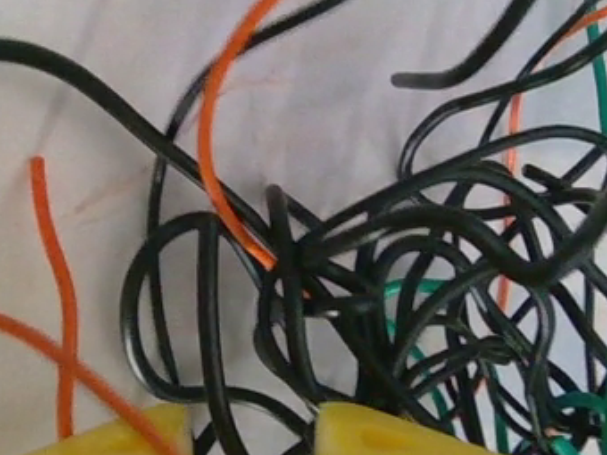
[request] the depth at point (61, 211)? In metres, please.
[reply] Close to 0.093 metres.
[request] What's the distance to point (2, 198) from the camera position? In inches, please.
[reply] Roughly 3.4 inches from the viewpoint.
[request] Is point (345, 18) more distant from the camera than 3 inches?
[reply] yes
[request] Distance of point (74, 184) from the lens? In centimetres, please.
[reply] About 9.4 centimetres.
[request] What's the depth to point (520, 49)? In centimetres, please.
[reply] The depth is 18.4 centimetres.
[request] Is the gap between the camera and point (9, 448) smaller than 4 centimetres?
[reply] no
